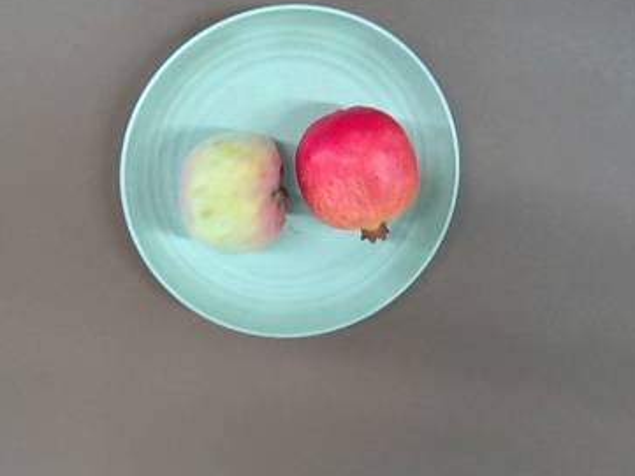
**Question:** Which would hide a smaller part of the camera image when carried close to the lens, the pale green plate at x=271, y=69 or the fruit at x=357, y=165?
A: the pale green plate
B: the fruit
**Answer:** B: the fruit

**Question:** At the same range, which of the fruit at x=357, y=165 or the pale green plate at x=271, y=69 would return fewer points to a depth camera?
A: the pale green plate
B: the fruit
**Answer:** B: the fruit

